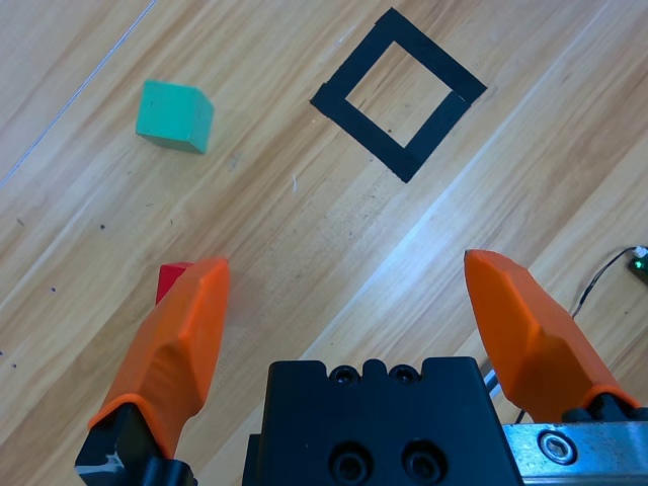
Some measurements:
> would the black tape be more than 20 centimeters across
no
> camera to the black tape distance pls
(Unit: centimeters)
32.3 centimeters
